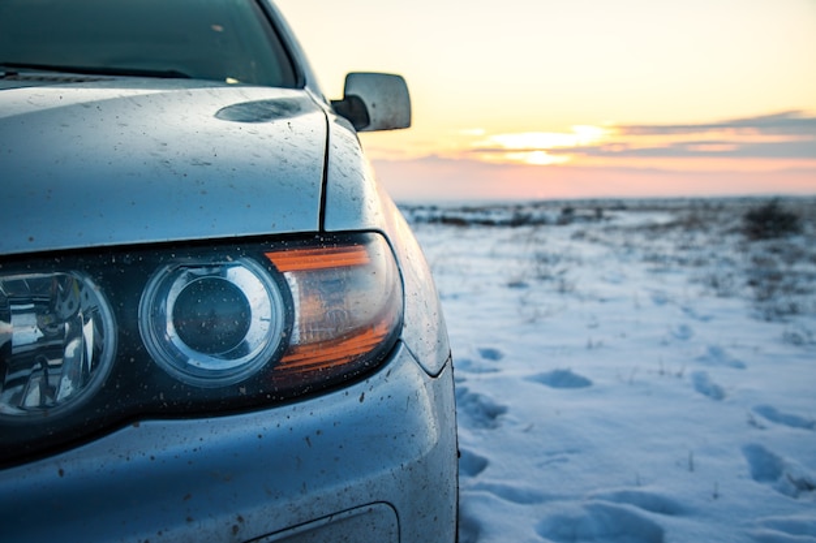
the side mirror at x=374, y=102 camera depth: 63 inches
pixel x=102, y=330 distance from viewpoint: 29 inches
pixel x=28, y=250 depth value: 28 inches
